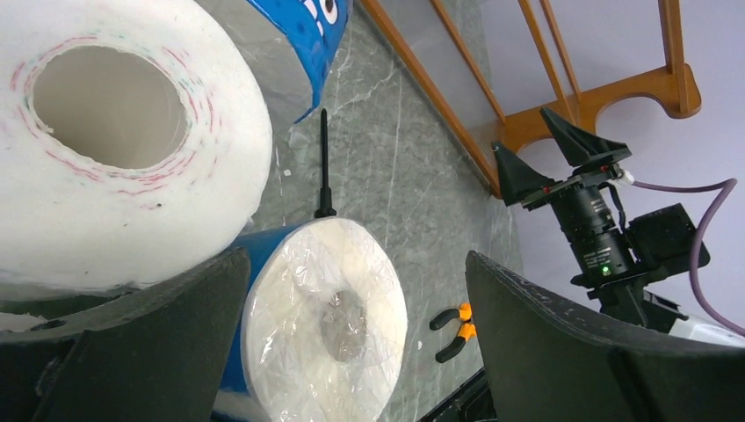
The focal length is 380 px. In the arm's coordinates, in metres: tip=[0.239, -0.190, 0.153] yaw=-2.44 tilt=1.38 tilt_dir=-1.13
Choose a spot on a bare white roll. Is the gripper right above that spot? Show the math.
Bare white roll: at (135, 127)
Spot straight below the gripper: (293, 269)
Gap right in the image: about -0.077 m
Gap up in the image: about 0.030 m
Image right, in the arm's axes = (cos(yaw), sin(yaw)) = (cos(-2.44), sin(-2.44)) = (-0.764, -0.645)
Image up, in the arm's axes = (-sin(yaw), cos(yaw)) = (0.645, -0.764)
Move = gap right * image right + gap up * image up = -0.077 * (-0.764, -0.645) + 0.030 * (0.645, -0.764) = (0.078, 0.027) m
Goal = tip + move = (0.239, -0.190) + (0.078, 0.027) = (0.317, -0.163) m
Length of the move = sqrt(0.078^2 + 0.027^2) = 0.083 m
Lined up (within 0.02 m)? 0.083 >= 0.02, so no
